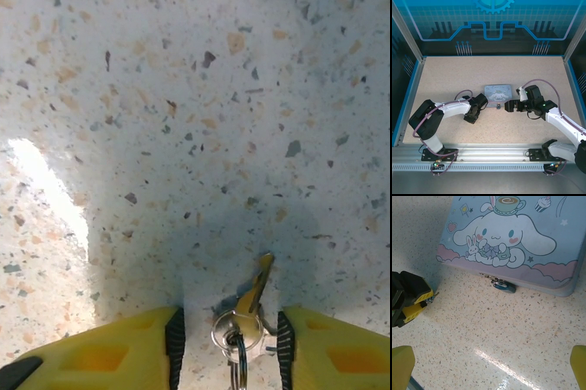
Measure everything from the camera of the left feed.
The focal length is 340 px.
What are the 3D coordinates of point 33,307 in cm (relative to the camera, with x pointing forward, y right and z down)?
(9.0, -4.1, 2.9)

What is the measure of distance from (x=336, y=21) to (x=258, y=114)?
0.025m

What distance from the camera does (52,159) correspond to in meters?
0.078

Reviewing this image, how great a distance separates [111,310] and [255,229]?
4.4cm

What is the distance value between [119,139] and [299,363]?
2.40 inches

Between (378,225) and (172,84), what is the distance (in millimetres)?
63

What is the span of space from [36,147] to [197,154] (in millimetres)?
35

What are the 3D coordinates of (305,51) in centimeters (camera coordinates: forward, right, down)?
(7.1, 2.4, -3.1)

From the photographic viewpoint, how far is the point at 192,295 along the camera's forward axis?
0.296 feet

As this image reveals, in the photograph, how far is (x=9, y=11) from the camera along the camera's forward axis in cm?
6.9

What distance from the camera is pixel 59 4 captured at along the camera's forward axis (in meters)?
0.069

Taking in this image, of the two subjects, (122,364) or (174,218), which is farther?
(174,218)

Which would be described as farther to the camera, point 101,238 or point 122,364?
point 101,238

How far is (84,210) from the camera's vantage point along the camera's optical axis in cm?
8.2

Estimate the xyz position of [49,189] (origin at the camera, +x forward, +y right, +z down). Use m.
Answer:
(0.080, -0.033, -0.001)

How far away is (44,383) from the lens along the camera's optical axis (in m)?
0.058

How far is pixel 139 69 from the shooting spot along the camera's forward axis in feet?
0.238

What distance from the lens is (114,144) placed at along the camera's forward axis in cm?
7.7

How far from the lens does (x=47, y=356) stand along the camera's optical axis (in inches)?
2.58

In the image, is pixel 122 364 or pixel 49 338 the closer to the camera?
pixel 122 364

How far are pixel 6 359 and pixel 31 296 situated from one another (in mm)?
22
